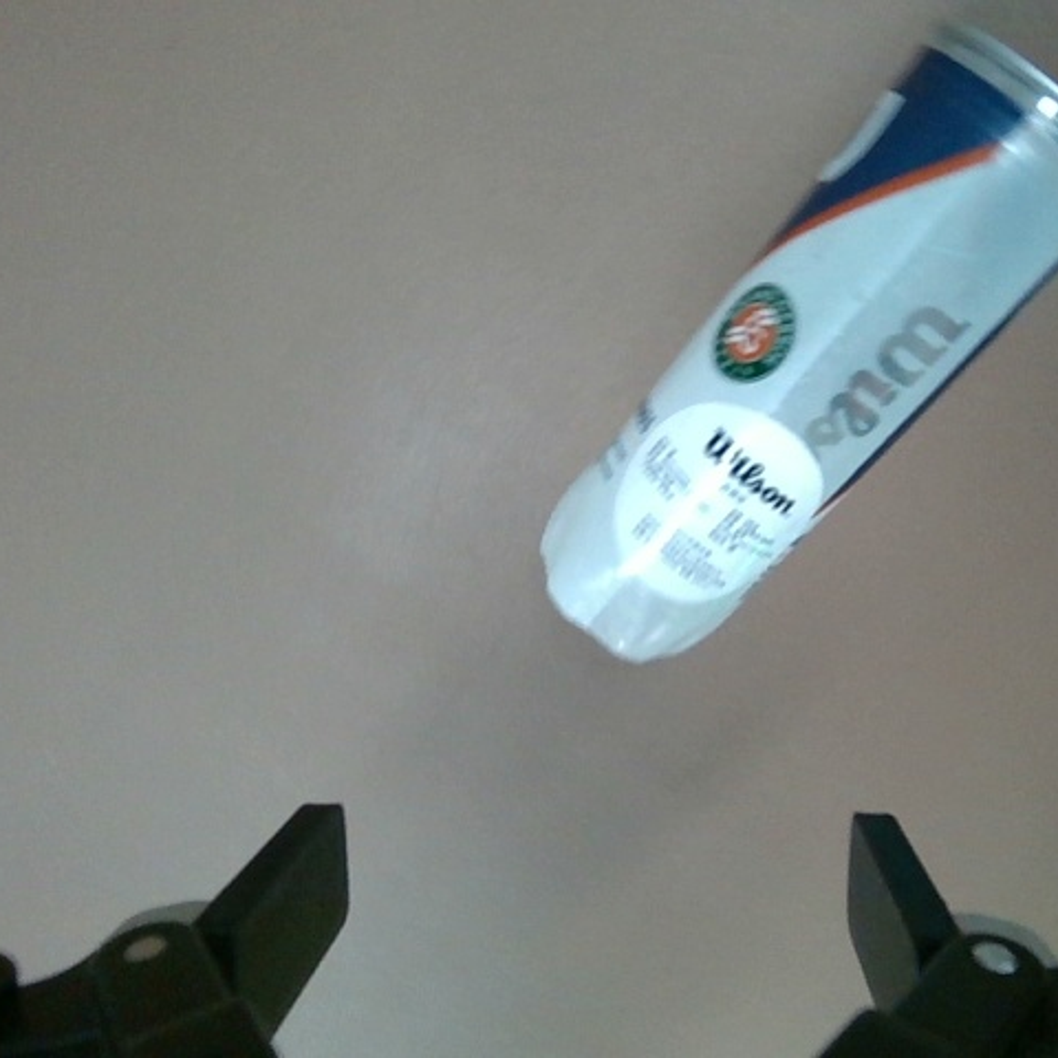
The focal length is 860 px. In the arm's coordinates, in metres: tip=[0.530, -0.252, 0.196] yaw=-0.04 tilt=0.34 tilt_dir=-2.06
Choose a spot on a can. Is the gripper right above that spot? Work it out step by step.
Can: pixel (977, 177)
Where the gripper would land: (678, 580)
Offset right in the image ~ 0.080 m
Offset up in the image ~ 0.120 m
Image right, in the arm's axes = (cos(yaw), sin(yaw)) = (cos(-0.04), sin(-0.04)) = (0.999, -0.040)
Image up, in the arm's axes = (-sin(yaw), cos(yaw)) = (0.040, 0.999)
Move = offset right * image right + offset up * image up = 0.080 * (0.999, -0.040) + 0.120 * (0.040, 0.999) = (0.085, 0.117) m
Target = tip + move = (0.530, -0.252) + (0.085, 0.117) = (0.615, -0.135) m
Length of the move = sqrt(0.085**2 + 0.117**2) = 0.145 m
Lined up (within 0.02 m)? 0.145 >= 0.02, so no
